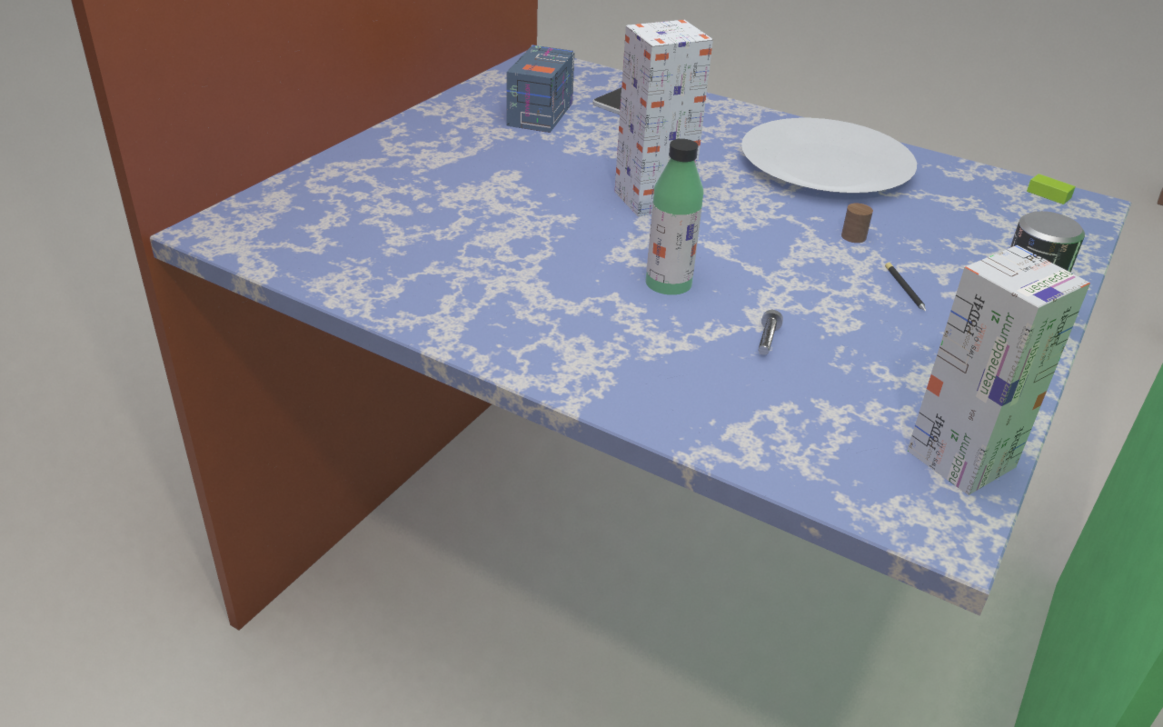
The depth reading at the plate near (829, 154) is 4.8 feet.
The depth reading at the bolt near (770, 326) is 3.5 feet.
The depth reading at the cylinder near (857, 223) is 4.1 feet.
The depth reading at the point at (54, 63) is 11.5 feet.
